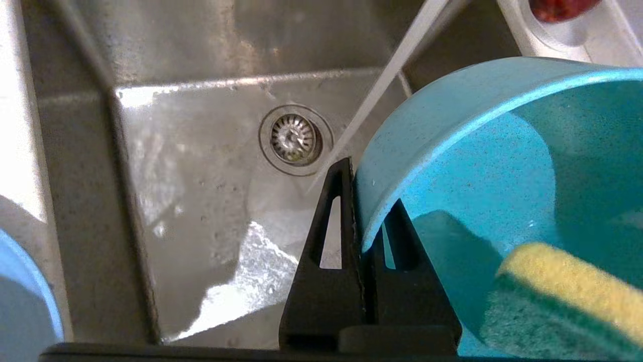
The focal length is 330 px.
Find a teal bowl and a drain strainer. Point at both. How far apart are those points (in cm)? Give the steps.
Teal bowl: at (505, 152), depth ≈ 15.5 cm
Drain strainer: at (295, 136), depth ≈ 50.0 cm
Difference in the image plane ≈ 14.4 cm
Depth difference = 50.0 − 15.5 = 34.5 cm
Straight-line distance = √(difference in the image plane² + depth difference²) = √(14.4² + 34.5²) = 37.4 cm
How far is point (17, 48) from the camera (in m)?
0.216
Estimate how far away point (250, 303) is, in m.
0.410
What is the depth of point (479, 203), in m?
0.167
